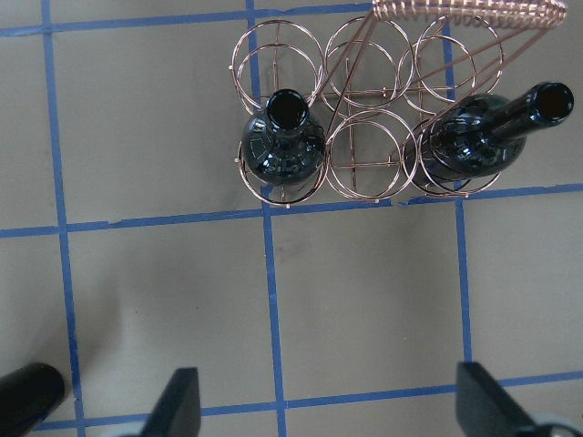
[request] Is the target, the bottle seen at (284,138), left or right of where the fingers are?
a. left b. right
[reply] a.
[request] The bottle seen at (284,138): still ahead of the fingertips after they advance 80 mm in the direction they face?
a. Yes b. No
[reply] a.
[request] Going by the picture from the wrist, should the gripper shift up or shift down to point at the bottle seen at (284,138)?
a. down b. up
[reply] b.
